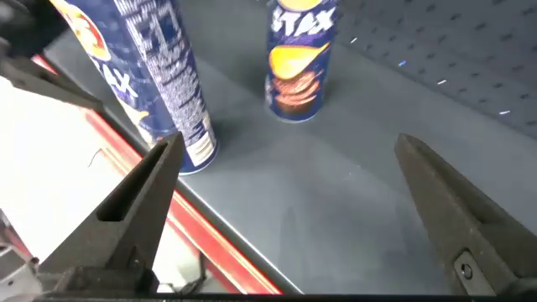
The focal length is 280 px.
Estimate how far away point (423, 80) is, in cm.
34.1
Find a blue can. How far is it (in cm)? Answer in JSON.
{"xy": [131, 34], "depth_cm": 13.9}
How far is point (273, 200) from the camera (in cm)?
26.0
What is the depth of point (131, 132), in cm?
30.7
